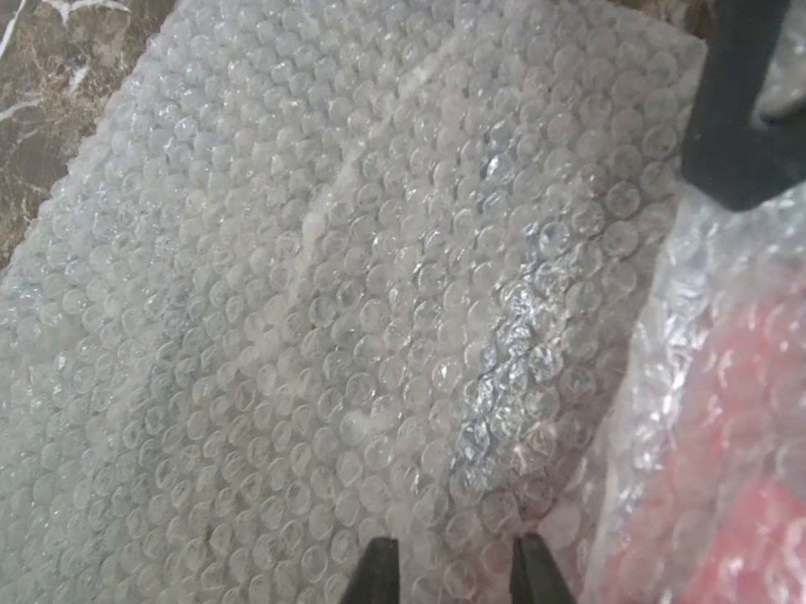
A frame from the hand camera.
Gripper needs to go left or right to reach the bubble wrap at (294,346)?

left

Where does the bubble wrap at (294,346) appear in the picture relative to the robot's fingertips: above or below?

above

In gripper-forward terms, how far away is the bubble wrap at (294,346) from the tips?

7.8 cm

